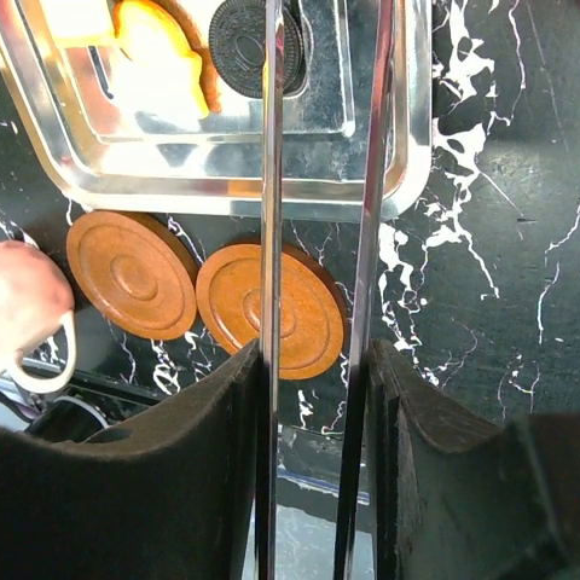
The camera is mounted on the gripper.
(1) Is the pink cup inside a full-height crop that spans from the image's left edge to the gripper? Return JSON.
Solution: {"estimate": "yes"}
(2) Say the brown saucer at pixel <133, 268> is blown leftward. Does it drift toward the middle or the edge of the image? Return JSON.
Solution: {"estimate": "the edge"}
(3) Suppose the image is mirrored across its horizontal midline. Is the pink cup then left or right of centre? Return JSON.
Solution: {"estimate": "left"}
